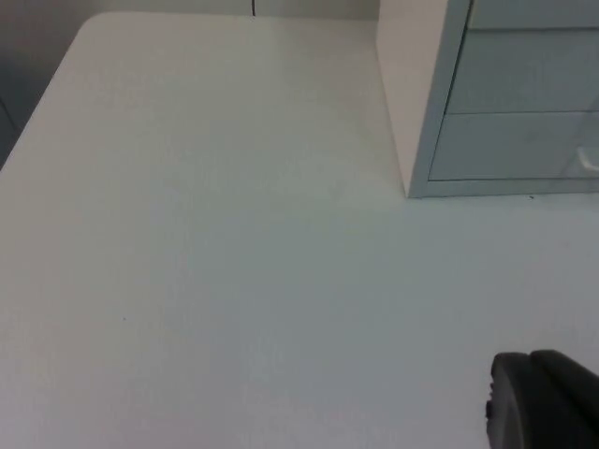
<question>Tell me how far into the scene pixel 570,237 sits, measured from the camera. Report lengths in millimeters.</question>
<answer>about 505 millimeters</answer>
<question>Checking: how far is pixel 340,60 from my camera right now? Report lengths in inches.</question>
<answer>about 26.6 inches</answer>
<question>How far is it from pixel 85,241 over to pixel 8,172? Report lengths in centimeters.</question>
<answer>about 12.4 centimeters</answer>
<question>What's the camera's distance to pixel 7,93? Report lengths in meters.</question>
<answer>about 0.847 meters</answer>
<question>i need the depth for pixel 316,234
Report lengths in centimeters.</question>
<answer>about 50.3 centimeters</answer>
